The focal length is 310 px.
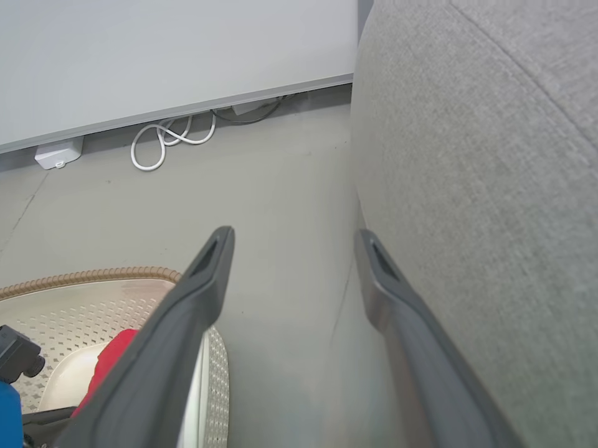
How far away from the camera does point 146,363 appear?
0.061 metres

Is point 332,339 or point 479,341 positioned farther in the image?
point 332,339

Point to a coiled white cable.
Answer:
(167, 140)

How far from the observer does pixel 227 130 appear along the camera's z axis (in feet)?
2.219

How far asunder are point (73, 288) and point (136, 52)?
42.9 cm

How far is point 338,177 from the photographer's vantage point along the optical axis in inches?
21.82

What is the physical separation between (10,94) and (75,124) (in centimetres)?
11.5

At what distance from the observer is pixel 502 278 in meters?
0.110

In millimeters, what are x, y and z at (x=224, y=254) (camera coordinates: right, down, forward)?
(-23, 9, 93)

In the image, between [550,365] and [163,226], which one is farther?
[163,226]

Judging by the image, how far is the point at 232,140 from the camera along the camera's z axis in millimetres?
652

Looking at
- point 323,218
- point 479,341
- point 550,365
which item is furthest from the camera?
point 323,218

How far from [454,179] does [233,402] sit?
0.357 metres

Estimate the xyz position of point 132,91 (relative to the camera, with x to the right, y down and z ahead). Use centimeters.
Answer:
(-32.2, -25.7, 57.7)

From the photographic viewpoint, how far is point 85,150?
0.705 m

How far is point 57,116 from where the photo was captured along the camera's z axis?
0.595m

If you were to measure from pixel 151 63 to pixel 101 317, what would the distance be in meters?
0.445

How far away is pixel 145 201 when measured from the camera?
0.578 metres
